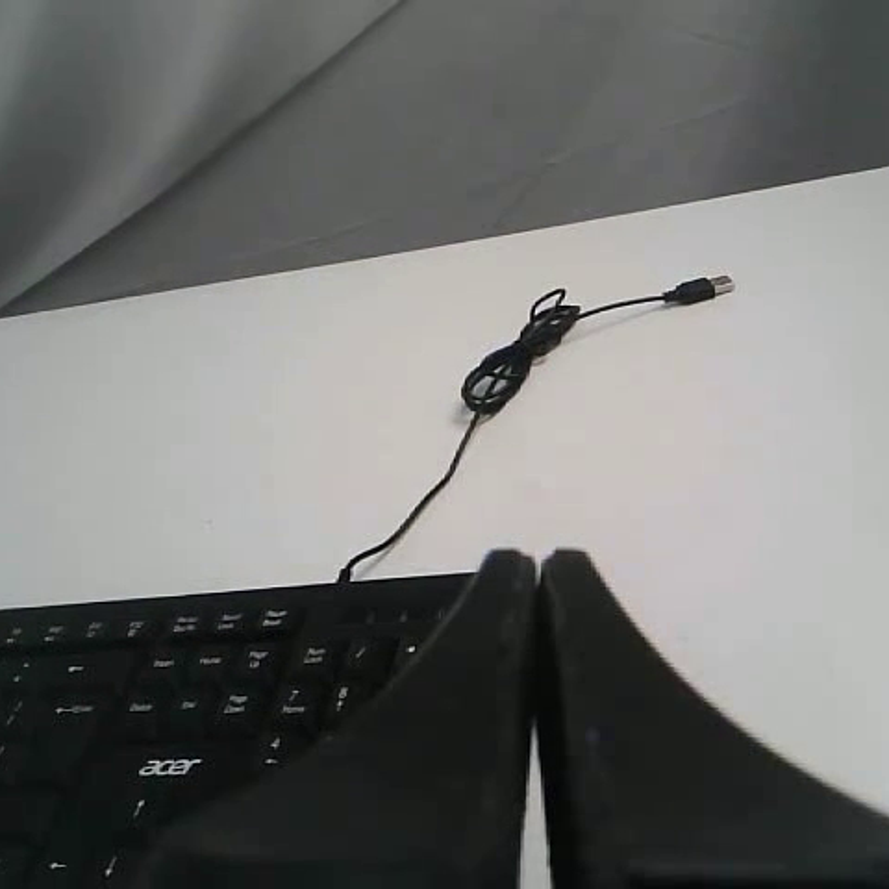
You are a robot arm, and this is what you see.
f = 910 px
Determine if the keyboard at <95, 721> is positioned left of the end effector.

Yes.

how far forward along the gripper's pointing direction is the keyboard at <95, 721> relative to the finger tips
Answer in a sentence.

Ignoring sideways offset, the keyboard at <95, 721> is ahead of the fingertips along the approach axis by 17.3 centimetres.

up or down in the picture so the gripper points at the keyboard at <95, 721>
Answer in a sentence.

Pointing the TCP at the keyboard at <95, 721> means moving it in the image down.

